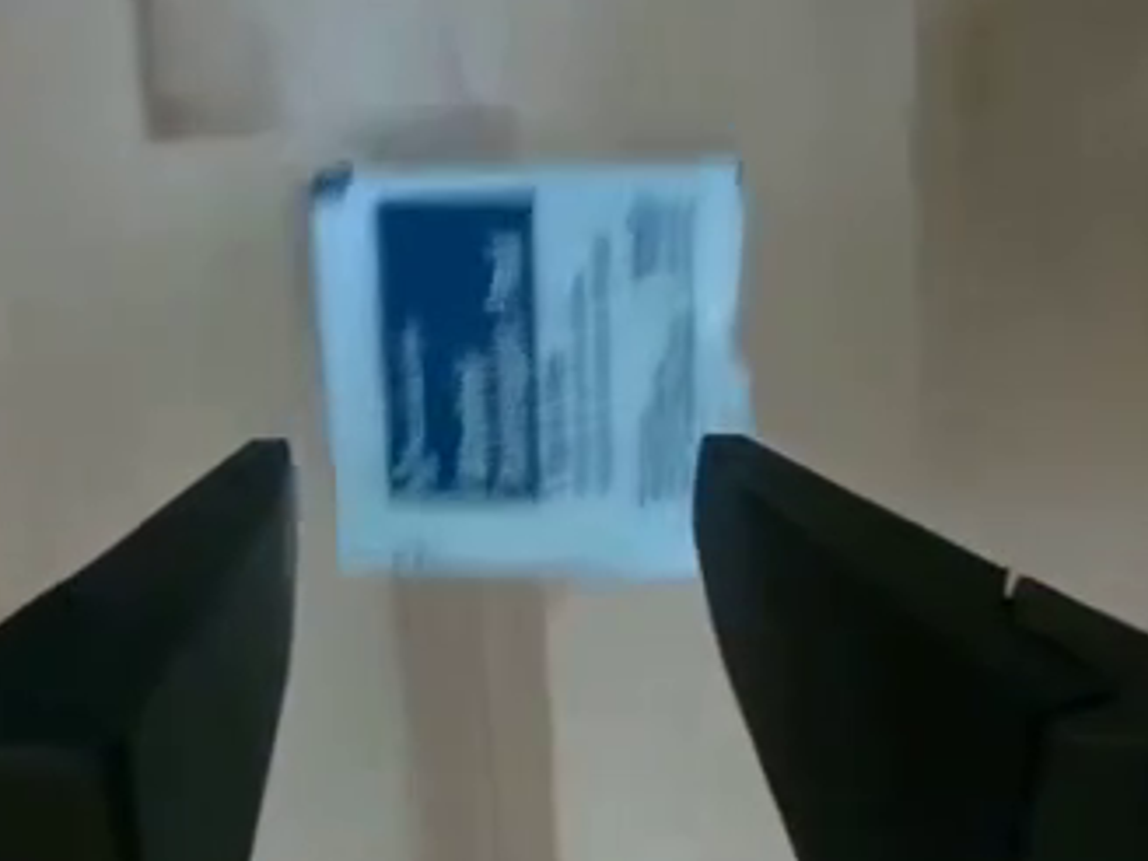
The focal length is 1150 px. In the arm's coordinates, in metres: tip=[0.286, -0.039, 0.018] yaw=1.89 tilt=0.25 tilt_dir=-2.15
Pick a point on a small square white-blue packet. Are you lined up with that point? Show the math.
Small square white-blue packet: pixel (533, 369)
Going straight down, the gripper lands at: (536, 424)
Offset right in the image ~ -0.001 m
Offset up in the image ~ 0.007 m
Image right, in the arm's axes = (cos(yaw), sin(yaw)) = (cos(1.89), sin(1.89)) = (-0.314, 0.949)
Image up, in the arm's axes = (-sin(yaw), cos(yaw)) = (-0.949, -0.314)
Move = offset right * image right + offset up * image up = -0.001 * (-0.314, 0.949) + 0.007 * (-0.949, -0.314) = (-0.006, -0.003) m
Target = tip + move = (0.286, -0.039) + (-0.006, -0.003) = (0.280, -0.042) m
Distance to move = sqrt((-0.006)**2 + (-0.003)**2) = 0.007 m
Lined up (within 0.02 m)? 0.007 < 0.02, so yes
